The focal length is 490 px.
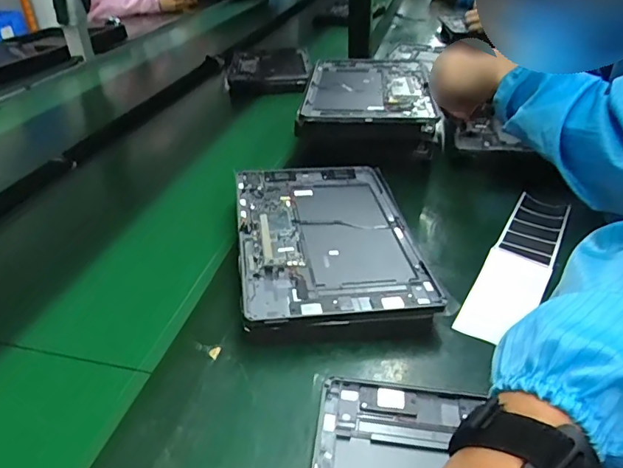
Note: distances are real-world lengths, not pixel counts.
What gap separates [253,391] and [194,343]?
0.069 m

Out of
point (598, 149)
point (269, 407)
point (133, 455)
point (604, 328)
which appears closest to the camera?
point (604, 328)

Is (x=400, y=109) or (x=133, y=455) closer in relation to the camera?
(x=133, y=455)

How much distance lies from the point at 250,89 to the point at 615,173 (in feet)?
2.164

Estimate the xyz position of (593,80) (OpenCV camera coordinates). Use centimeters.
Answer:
(26.8, -14.5, 47.3)

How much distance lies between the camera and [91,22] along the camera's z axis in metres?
1.634

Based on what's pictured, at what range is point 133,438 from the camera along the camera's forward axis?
1.067ft

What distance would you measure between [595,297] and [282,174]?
393mm

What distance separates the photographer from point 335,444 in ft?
0.988

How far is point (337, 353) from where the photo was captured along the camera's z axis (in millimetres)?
396

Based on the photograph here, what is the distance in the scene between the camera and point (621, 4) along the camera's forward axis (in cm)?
58.0

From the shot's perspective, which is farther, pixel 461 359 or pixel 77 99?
pixel 77 99

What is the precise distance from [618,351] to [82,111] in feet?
4.163

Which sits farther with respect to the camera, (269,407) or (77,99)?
(77,99)

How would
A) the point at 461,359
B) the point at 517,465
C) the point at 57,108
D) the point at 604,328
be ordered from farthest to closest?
1. the point at 57,108
2. the point at 461,359
3. the point at 604,328
4. the point at 517,465

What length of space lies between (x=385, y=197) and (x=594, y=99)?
0.220 meters

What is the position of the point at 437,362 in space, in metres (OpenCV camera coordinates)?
(0.100, 0.102, 0.392)

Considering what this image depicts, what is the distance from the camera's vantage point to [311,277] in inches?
17.11

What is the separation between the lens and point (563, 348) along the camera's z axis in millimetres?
238

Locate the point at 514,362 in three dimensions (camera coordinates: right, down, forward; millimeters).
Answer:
(106, 67, 259)

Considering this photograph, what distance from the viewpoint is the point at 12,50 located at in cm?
118.4

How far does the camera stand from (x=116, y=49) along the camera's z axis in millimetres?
1301

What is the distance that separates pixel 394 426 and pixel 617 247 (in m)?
0.177
